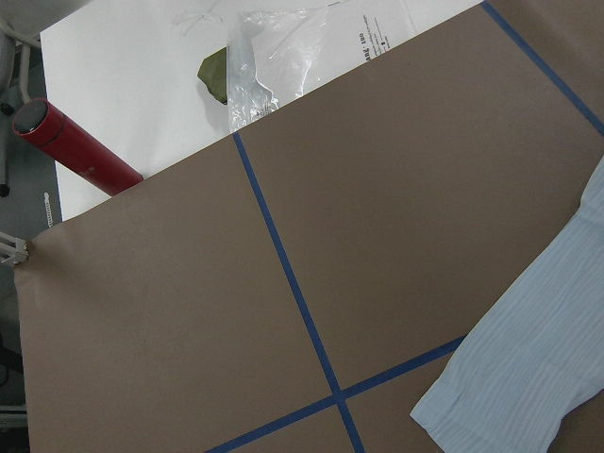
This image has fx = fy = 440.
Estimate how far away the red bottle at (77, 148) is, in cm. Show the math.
Physical size ≈ 6.0 cm
Opposite edges: (64, 165), (89, 134)
Size in pixels = √((89 - 64)² + (165 - 134)²) = 40 px
Depth = focal length · physical size / size in pixels = 440 · 6.0 / 40 = 66.0 cm
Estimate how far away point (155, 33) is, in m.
0.97
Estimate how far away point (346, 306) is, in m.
0.51
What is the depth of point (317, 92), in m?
0.64
